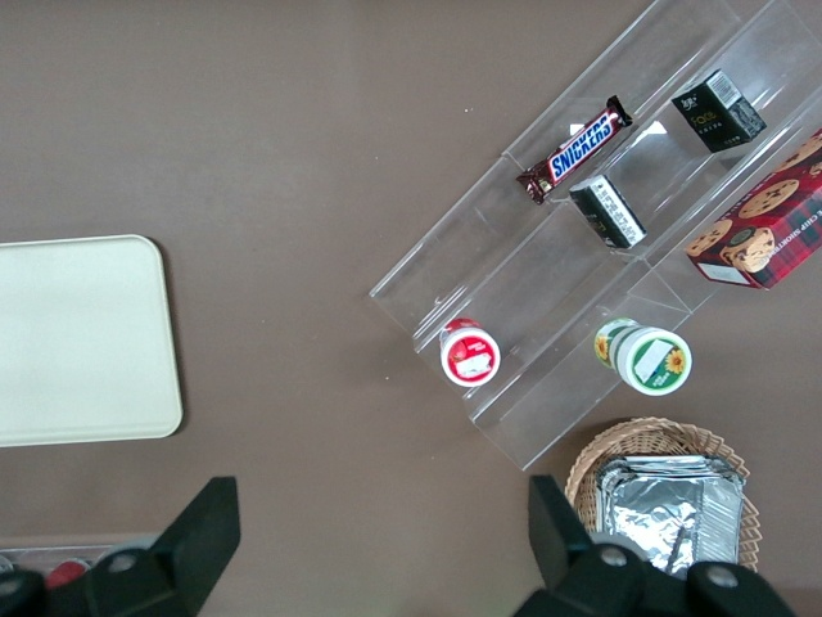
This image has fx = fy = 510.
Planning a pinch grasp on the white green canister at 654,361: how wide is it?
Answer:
~4.6 cm.
